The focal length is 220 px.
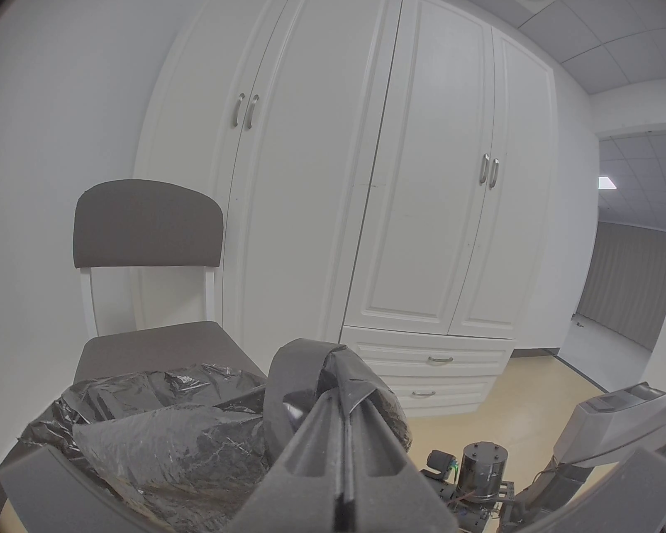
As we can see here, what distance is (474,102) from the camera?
0.548 metres

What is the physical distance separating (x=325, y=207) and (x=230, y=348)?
0.449 m

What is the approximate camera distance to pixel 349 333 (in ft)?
2.241

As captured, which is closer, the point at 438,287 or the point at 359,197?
the point at 359,197

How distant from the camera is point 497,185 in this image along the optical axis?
61.1 centimetres

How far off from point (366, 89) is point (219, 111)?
1.463 feet

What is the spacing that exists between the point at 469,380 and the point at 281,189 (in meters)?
1.050

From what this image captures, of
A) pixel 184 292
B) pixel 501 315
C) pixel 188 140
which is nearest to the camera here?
pixel 188 140

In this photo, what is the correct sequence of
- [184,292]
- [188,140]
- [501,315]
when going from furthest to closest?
1. [501,315]
2. [184,292]
3. [188,140]

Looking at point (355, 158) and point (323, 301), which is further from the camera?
point (323, 301)

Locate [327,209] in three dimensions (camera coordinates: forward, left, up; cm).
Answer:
(61.1, 1.7, 16.5)

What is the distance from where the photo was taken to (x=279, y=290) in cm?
65.2

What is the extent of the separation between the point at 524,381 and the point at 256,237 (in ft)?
6.260

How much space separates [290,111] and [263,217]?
1.054 feet

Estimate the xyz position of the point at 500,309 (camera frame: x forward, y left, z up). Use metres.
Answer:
(0.709, -0.672, -0.164)

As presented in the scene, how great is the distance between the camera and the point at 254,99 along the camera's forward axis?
529 mm

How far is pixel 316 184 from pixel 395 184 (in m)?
0.230

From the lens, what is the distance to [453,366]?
0.730 m

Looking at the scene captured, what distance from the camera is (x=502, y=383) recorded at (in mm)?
1068

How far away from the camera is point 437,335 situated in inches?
27.71

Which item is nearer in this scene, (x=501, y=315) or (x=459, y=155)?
(x=459, y=155)

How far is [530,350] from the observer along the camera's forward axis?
4.669 ft

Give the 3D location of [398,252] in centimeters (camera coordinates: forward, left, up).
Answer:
(64.6, -20.0, 4.4)
